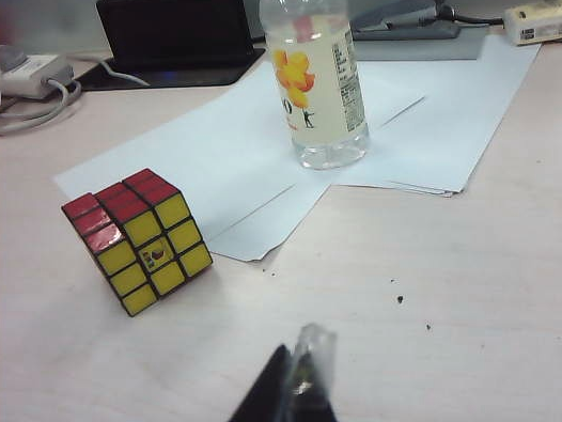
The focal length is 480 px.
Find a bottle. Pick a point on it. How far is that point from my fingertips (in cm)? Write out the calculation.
Where the fingertips would meet: pixel (292, 353), depth ≈ 9.6 cm
Bottle: pixel (303, 5), depth ≈ 32.5 cm
Ahead = object depth − fingertip depth = 32.5 − 9.6 = 22.9 cm
Right of the fingertips ≈ -1.3 cm
Down from the fingertips ≈ -14.3 cm
Total distance = √(ahead² + right² + down²) = √(22.9² + (-1.3)² + (-14.3)²) = 27.0 cm
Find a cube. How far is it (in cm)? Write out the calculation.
Position in the image: (137, 229)
Opposite edges: (111, 185), (176, 289)
Apparent size = √((176 − 111)² + (289 − 185)²) = 123 px
Real size ≈ 7.7 cm
Distance = focal length × real size / apparent size = 480 × 7.7 / 123 = 30.0 cm
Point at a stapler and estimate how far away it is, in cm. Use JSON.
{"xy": [410, 16], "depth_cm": 58.5}
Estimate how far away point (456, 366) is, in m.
0.23
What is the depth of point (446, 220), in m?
0.32
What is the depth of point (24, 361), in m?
0.28
